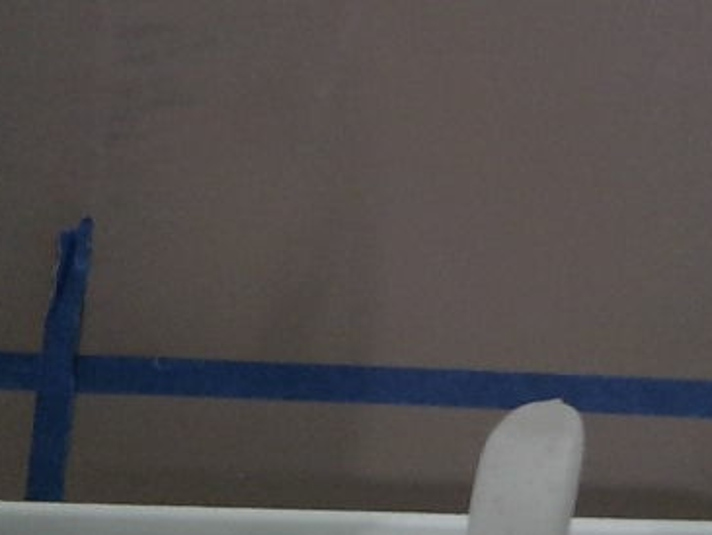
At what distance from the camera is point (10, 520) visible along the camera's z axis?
231mm

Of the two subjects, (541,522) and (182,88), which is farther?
(182,88)

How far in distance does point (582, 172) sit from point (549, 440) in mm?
136

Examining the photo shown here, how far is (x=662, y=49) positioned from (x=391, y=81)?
0.079 meters

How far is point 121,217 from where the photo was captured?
0.838 ft

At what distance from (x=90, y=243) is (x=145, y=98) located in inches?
1.72

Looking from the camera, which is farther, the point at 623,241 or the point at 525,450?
the point at 623,241

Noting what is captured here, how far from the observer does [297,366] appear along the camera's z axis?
9.60 inches

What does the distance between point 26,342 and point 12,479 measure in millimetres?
36

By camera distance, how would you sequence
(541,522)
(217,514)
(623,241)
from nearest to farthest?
1. (541,522)
2. (217,514)
3. (623,241)

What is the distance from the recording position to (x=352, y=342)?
244 mm

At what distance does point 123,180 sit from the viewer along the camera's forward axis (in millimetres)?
258

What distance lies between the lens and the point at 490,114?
25.6 centimetres

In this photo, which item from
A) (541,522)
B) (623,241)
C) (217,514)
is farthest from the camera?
(623,241)

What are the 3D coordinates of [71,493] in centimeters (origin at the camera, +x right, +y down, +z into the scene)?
(-7.4, 5.8, 24.0)

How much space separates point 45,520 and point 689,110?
204 millimetres

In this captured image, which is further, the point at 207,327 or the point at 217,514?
the point at 207,327

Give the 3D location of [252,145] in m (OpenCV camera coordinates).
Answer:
(-0.029, -0.034, 0.258)

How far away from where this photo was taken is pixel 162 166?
25.8cm

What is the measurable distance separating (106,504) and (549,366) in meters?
0.121

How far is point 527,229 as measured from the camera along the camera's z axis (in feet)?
0.815

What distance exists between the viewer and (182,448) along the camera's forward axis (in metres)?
0.241

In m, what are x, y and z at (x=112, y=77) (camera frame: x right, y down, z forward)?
(-0.069, -0.054, 0.264)
